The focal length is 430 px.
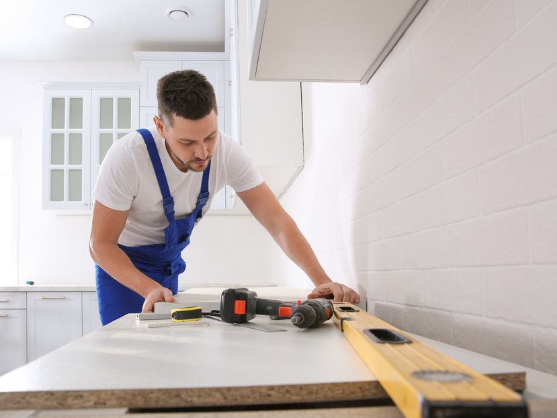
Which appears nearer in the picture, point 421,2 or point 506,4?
point 506,4

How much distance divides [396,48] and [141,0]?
2.80 metres

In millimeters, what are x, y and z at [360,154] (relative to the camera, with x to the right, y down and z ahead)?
(277, -183, 1457)

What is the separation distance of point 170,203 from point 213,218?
2.45m

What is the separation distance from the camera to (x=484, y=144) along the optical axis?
2.52 ft

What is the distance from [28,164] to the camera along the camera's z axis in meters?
3.97

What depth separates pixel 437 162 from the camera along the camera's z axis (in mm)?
942

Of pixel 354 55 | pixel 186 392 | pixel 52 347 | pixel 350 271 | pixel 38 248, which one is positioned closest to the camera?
pixel 186 392

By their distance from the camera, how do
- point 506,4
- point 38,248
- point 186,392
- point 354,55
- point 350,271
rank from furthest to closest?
point 38,248, point 350,271, point 354,55, point 506,4, point 186,392

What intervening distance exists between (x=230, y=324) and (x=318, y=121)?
130 centimetres

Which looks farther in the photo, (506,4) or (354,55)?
(354,55)

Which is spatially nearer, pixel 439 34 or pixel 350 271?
pixel 439 34

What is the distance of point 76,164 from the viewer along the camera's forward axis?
3.63 m

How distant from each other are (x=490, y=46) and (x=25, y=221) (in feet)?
13.7

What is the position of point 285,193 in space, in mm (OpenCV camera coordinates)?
(48, -111, 3158)

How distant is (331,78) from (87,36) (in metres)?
3.18

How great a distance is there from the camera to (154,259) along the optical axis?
1.78 metres

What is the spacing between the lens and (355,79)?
1419 mm

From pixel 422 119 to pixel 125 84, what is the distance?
328 cm

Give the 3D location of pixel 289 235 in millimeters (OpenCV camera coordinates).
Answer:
(41, 97, 1571)

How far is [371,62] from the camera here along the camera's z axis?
1.29 metres

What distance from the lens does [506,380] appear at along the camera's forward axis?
1.50 ft

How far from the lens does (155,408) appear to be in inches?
19.3
